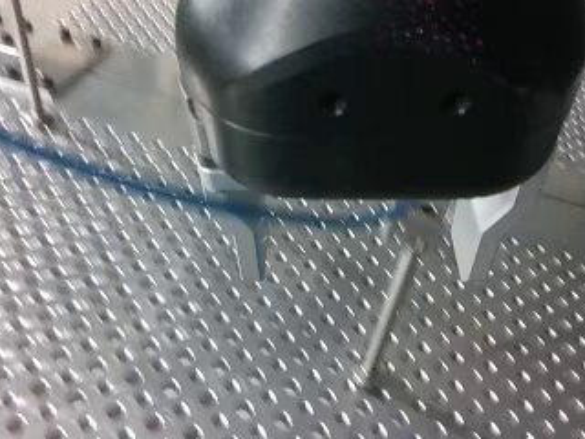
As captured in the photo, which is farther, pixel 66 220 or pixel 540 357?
pixel 66 220

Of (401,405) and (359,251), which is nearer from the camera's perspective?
(401,405)

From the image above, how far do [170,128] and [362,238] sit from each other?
0.608 feet

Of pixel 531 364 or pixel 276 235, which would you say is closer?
pixel 531 364

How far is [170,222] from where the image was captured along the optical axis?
38.0cm

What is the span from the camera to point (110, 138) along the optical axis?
440 mm

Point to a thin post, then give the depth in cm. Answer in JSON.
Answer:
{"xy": [388, 302], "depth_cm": 26.6}

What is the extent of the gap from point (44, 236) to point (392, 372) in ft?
0.751

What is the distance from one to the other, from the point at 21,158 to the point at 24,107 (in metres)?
0.065

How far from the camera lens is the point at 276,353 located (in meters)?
0.312

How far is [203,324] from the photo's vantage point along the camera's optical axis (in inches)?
12.68

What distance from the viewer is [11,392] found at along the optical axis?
280 millimetres

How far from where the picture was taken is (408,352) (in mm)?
326

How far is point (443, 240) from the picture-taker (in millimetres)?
400

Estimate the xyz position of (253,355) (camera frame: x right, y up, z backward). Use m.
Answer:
(-0.022, -0.076, -0.309)

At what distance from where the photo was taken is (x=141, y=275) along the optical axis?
0.342 metres

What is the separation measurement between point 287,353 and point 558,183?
30.3cm

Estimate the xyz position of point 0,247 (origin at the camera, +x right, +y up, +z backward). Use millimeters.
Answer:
(-176, -17, -346)
